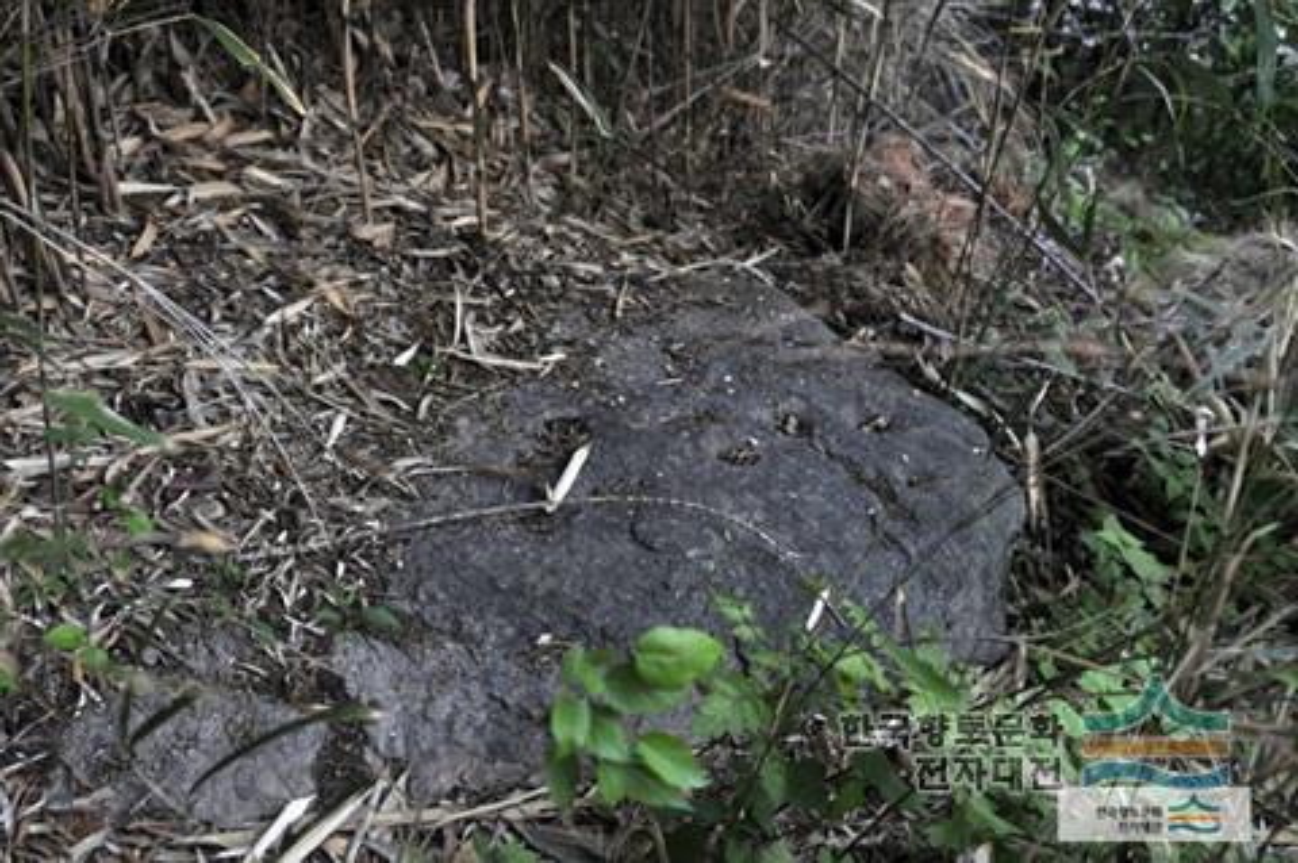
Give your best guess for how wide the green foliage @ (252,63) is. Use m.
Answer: 0.033m.
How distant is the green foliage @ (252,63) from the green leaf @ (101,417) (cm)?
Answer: 83.2cm.
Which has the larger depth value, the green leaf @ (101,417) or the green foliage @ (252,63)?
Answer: The green foliage.
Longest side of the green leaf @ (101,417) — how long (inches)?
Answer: 7.4in.
